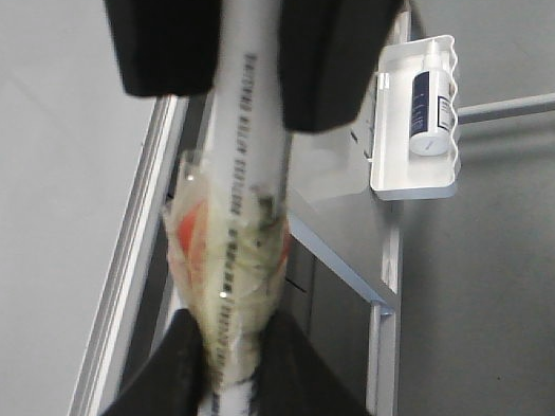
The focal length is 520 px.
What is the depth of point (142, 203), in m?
0.230
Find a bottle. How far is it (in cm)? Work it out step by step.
Position in the image: (430, 106)
Edges: (413, 97), (449, 99)
Apparent size = sqrt((449 - 413)**2 + (99 - 97)**2) = 36 px
Real size ~ 3.8 cm
Depth = focal length * real size / apparent size = 520 * 3.8 / 36 = 54.9 cm
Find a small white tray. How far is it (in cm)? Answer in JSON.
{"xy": [414, 169], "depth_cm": 55.3}
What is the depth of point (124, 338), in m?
0.211
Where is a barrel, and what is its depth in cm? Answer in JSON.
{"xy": [240, 179], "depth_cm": 8.7}
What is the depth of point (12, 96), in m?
0.180
